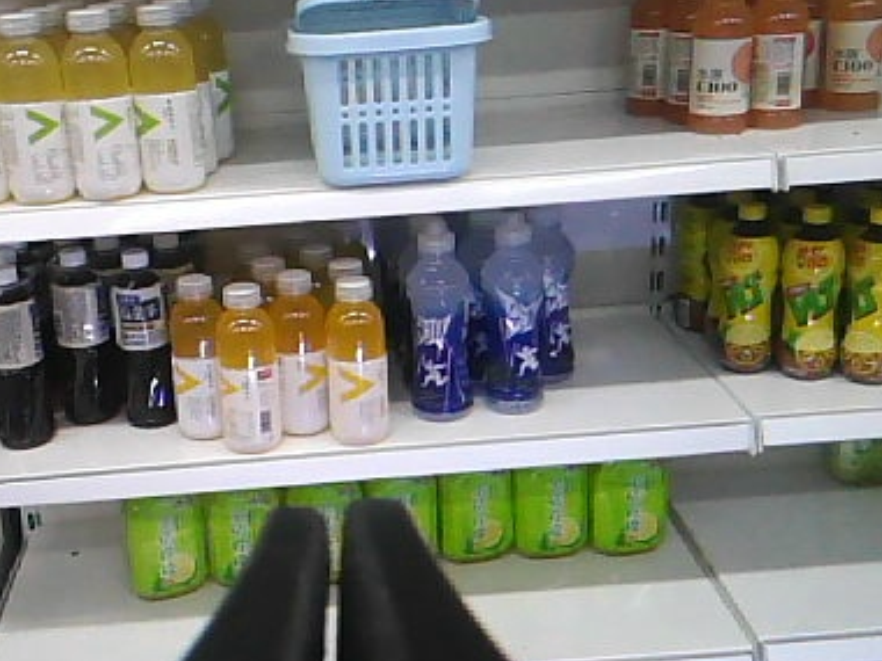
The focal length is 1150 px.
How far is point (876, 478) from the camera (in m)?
1.608
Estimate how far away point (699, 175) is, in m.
1.175
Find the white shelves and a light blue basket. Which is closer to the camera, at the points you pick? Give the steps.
White shelves: pixel (597, 629), depth ~ 135.5 cm
Light blue basket: pixel (391, 110), depth ~ 111.8 cm
Comparison: 111.8 < 135.5
Closer to the camera: light blue basket
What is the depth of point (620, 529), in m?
1.480
